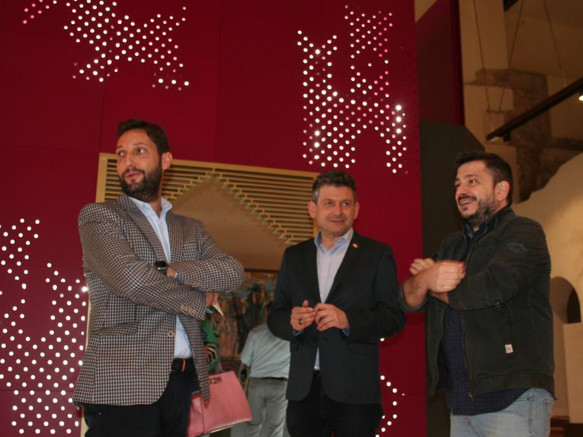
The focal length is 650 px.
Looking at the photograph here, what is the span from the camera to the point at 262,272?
6.95m

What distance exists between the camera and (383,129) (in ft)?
16.2

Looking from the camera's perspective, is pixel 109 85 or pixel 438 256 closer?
pixel 438 256

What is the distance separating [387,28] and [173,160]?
206 centimetres

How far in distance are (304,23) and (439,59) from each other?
6.46 feet

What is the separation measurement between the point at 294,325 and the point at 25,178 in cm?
223

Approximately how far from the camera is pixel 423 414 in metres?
4.47

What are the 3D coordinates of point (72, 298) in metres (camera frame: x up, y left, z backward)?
(-0.50, 1.37, -4.08)

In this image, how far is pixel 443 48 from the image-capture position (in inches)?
246

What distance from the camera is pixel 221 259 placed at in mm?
2611

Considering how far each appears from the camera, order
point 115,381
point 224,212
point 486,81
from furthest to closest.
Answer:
point 486,81 → point 224,212 → point 115,381

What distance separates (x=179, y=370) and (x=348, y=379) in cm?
80

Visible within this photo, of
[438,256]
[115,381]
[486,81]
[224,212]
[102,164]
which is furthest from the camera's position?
[486,81]

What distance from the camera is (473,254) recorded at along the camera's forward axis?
2.43 meters

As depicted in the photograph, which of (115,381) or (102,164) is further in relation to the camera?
(102,164)

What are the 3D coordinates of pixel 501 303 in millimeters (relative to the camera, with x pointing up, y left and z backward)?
(-300, -739, -2251)

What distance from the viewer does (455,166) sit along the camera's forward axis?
269 cm

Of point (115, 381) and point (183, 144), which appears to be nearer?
point (115, 381)

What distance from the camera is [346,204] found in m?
3.22

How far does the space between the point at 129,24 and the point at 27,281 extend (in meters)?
1.88

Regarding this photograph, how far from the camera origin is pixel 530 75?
11574 millimetres

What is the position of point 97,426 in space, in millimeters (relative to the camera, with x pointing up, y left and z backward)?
(-699, 652, -2194)

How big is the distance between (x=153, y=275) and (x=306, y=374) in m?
0.96
